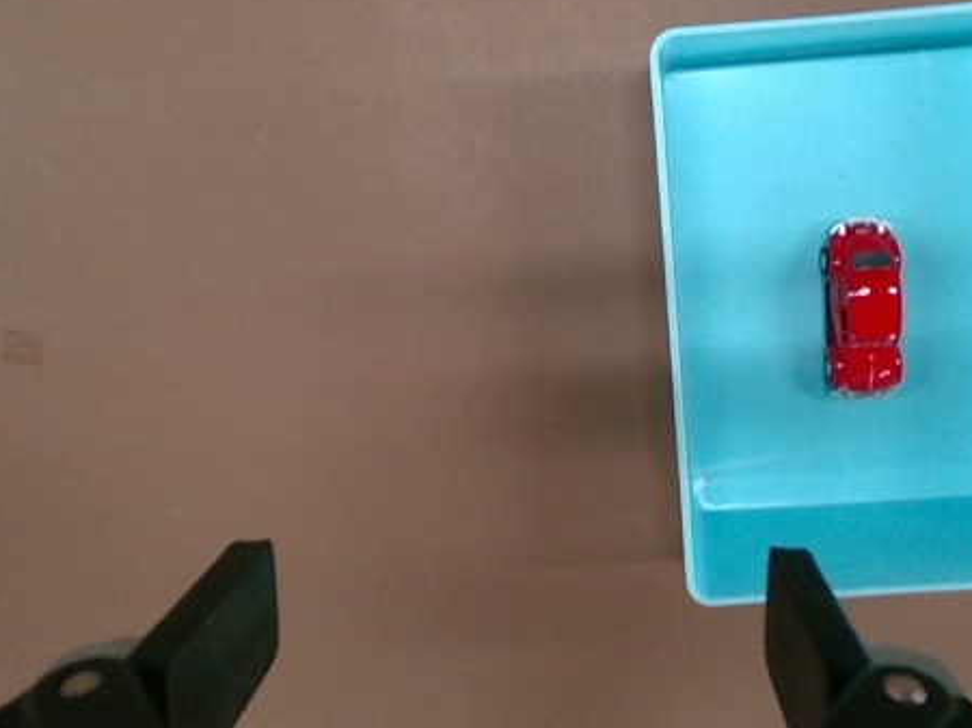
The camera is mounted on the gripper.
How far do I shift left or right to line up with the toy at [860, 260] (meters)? right 0.182 m
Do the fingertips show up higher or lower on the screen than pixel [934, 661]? higher
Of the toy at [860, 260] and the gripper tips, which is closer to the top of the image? the toy at [860, 260]
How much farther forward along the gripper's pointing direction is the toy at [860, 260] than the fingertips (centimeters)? 34.6 cm
